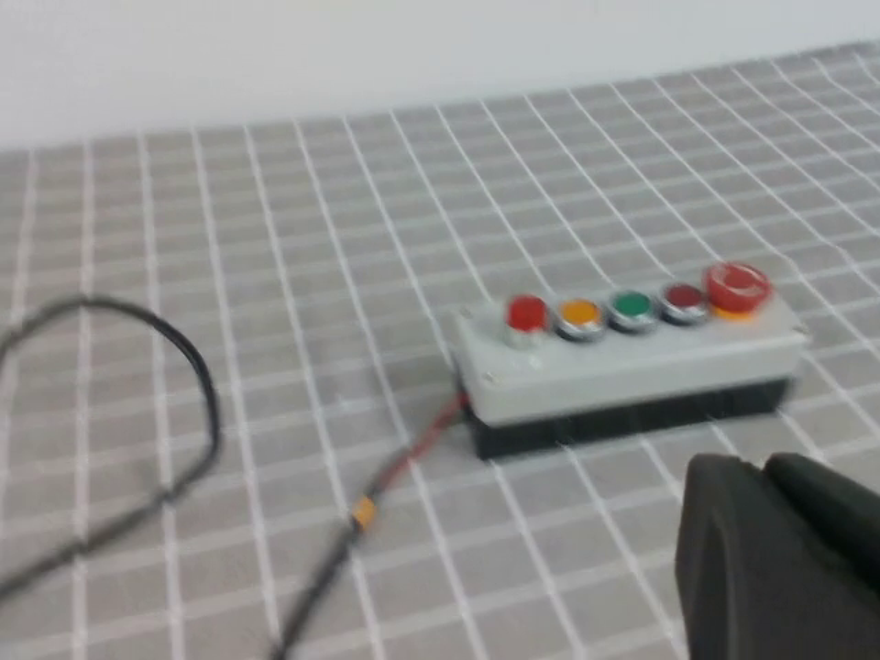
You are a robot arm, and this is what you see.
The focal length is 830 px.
width (the button switch @ column 634, row 315)	2.7 cm
the button switch @ column 634, row 315 distance from lens	48.6 cm
